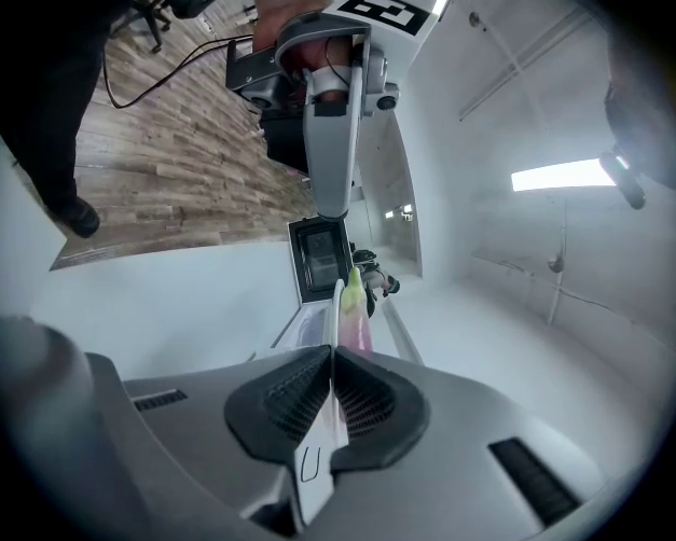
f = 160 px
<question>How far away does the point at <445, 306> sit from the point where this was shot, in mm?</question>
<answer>2000 millimetres</answer>
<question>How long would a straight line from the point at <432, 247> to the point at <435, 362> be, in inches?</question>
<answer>76.7 inches</answer>
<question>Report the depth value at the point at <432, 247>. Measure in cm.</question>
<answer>254.7 centimetres</answer>
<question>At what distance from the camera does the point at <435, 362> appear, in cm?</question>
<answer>122.9 centimetres</answer>
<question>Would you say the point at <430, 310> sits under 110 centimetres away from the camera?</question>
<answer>nope</answer>
